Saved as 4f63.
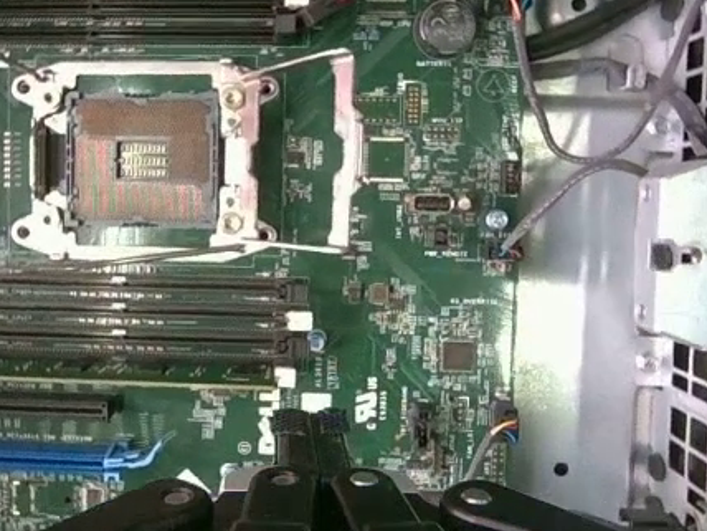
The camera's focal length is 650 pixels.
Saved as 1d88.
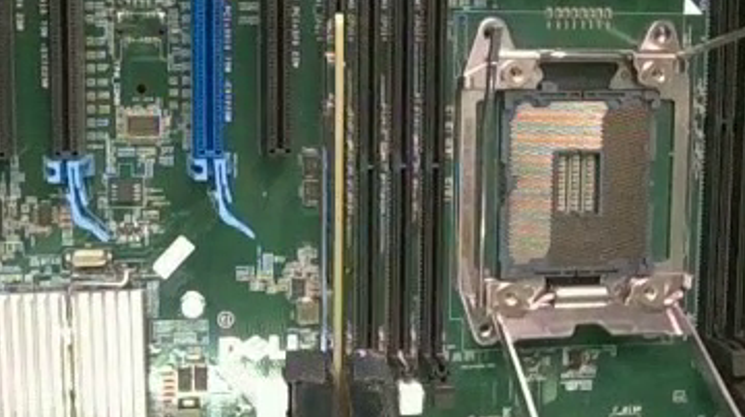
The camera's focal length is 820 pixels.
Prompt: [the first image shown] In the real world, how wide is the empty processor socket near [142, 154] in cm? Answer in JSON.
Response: {"value_cm": 5.7}

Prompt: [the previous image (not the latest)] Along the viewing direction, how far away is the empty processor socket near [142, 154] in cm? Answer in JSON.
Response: {"value_cm": 24.8}

